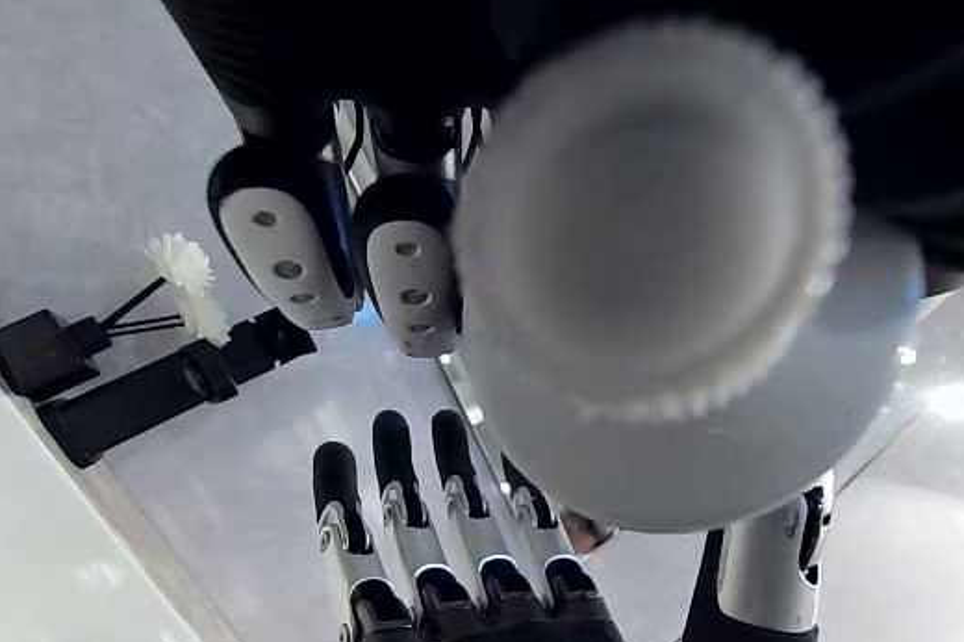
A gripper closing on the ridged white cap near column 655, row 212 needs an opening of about 3.8 centimetres.
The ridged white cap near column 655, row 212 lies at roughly 5.6 centimetres from the camera.
